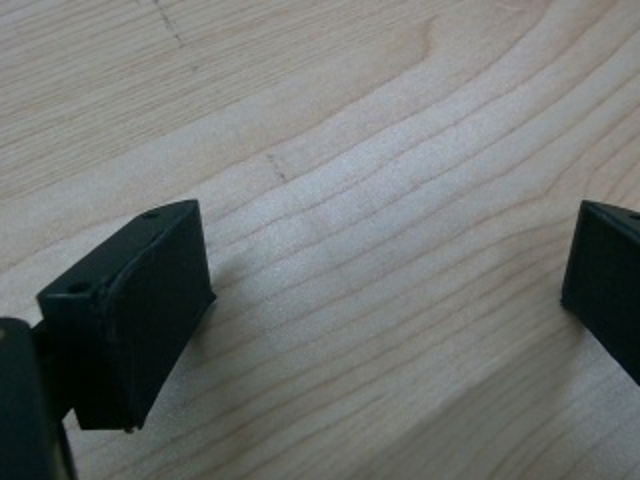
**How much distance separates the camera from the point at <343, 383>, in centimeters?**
Depth: 9.8 centimeters.

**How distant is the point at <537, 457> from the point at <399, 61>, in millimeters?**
They're about 115 millimeters apart.

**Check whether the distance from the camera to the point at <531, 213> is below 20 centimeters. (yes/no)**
Yes.

